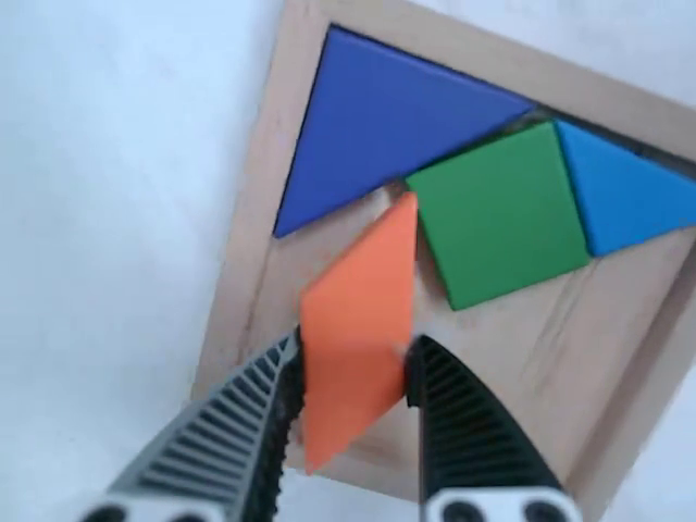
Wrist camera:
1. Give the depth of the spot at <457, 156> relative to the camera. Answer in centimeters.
11.0 cm.
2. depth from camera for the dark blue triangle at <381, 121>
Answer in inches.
4.3 in.
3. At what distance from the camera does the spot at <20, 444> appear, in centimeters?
14.8 cm.
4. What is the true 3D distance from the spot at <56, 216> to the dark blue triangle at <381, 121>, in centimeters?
8.6 cm.
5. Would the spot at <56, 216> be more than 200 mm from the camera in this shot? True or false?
False.
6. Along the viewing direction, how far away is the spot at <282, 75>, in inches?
4.3 in.
